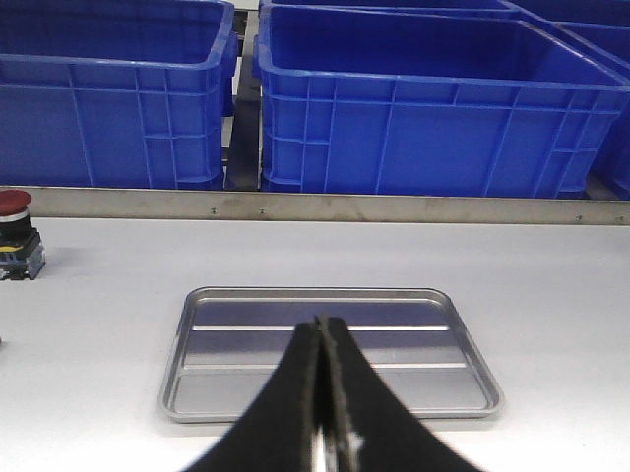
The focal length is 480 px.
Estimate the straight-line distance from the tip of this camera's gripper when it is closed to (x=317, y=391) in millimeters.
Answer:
32

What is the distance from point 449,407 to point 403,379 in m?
0.038

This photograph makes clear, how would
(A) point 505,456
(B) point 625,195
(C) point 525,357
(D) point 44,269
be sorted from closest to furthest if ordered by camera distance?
1. (A) point 505,456
2. (C) point 525,357
3. (D) point 44,269
4. (B) point 625,195

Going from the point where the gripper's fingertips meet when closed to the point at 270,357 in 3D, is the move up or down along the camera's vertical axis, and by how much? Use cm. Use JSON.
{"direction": "down", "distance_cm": 7.0}

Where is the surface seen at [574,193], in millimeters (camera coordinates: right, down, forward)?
(331, -40, 617)

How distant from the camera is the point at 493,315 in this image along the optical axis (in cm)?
44.3

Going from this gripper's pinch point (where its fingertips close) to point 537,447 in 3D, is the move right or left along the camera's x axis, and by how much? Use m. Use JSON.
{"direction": "right", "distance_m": 0.143}

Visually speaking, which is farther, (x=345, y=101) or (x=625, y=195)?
(x=625, y=195)

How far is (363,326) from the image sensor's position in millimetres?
413

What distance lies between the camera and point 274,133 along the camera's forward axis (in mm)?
544

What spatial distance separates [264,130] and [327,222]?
0.133m

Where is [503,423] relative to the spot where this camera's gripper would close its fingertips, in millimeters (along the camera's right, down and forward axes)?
(127, 103, 216)

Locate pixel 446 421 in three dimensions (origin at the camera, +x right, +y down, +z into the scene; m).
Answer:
(0.091, 0.133, 0.331)

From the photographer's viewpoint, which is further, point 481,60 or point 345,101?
point 481,60

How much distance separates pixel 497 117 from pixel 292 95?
229mm

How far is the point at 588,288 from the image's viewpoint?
1.619ft

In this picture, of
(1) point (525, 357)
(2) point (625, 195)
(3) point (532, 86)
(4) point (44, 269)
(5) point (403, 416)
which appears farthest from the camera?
(2) point (625, 195)

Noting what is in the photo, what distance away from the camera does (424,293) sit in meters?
0.454

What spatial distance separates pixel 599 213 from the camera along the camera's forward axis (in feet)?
2.029

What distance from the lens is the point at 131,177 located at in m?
0.560

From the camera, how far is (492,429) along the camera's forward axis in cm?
32.8

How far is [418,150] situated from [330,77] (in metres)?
0.139

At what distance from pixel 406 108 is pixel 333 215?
6.02 inches

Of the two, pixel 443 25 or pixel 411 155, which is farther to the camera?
pixel 443 25

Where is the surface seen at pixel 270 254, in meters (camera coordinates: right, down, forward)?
(-0.045, 0.031, 0.515)

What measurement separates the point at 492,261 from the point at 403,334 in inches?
7.08

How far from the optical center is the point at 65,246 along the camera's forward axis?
50.4 centimetres
